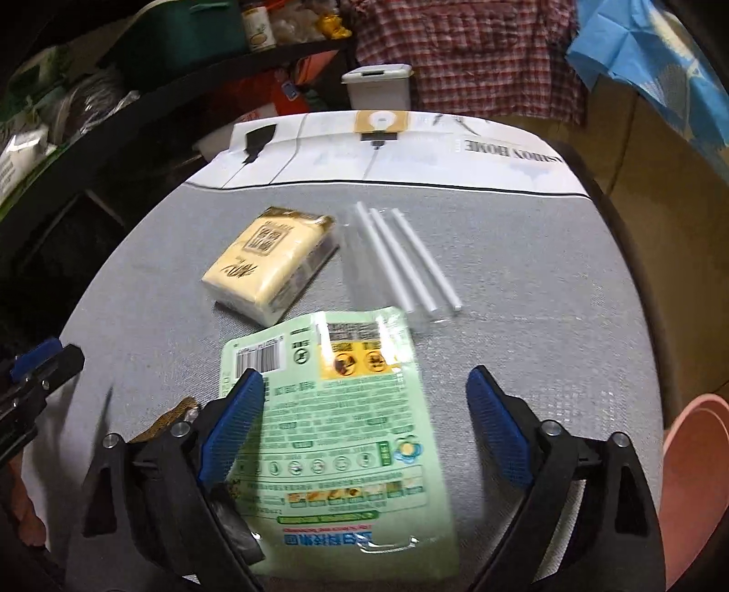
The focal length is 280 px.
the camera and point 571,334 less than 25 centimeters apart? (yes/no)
yes

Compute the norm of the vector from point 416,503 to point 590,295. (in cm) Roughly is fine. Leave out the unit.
14

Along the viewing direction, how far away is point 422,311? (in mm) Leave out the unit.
138

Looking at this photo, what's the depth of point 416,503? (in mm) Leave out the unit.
84

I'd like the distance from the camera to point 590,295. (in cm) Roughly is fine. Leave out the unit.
12

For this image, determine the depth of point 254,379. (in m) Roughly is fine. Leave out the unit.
0.10

